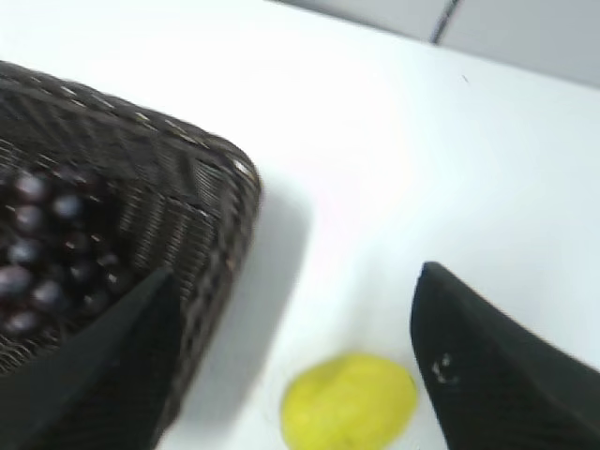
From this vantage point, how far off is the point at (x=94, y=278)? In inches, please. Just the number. 11.8
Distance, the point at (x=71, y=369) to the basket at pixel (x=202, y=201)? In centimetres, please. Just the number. 24.7
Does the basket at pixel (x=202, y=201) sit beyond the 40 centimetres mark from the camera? No.
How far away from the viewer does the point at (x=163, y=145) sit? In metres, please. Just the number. 0.259
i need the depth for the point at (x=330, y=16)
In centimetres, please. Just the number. 34.6
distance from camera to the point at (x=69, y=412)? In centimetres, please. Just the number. 6.6
